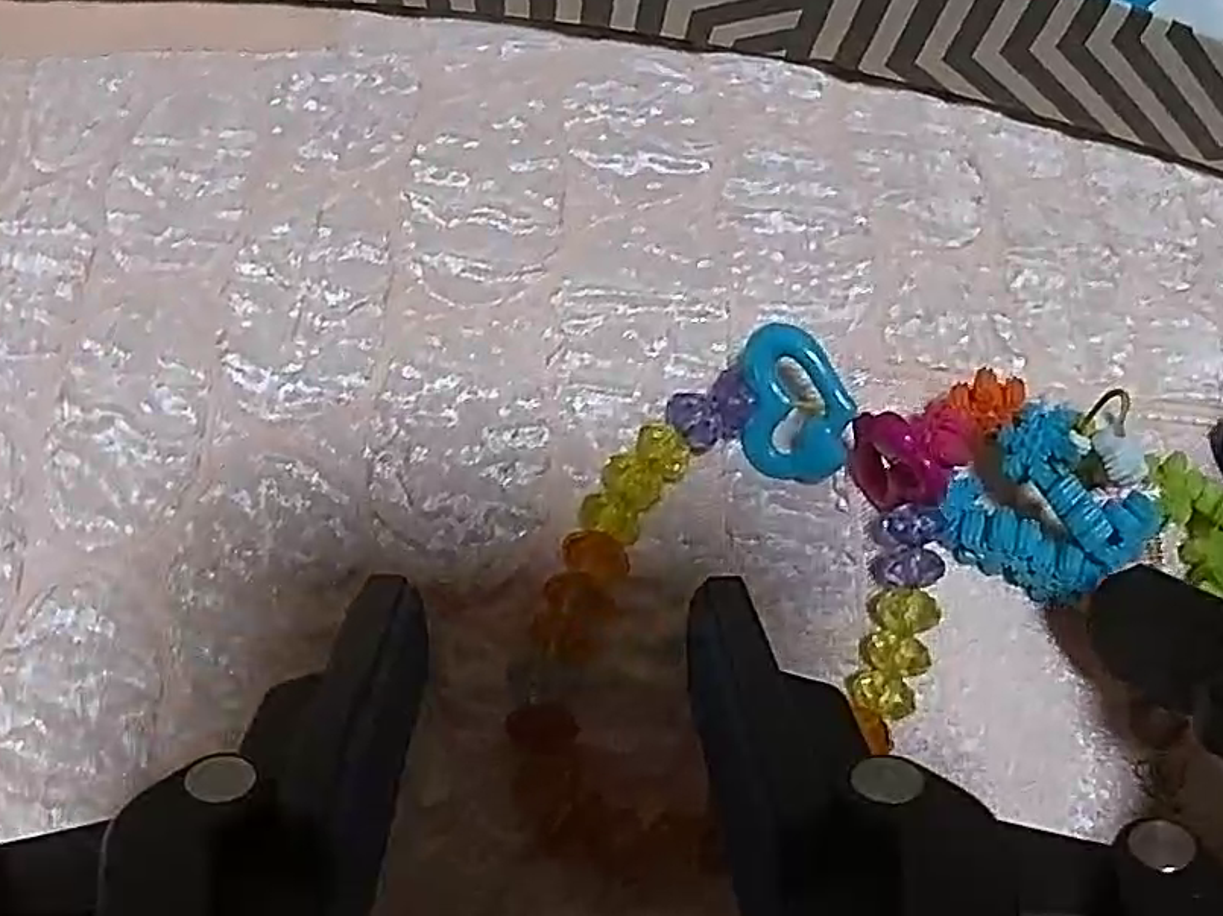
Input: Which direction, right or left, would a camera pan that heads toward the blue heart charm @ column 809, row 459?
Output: right
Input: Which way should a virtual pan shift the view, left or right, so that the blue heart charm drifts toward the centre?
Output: right
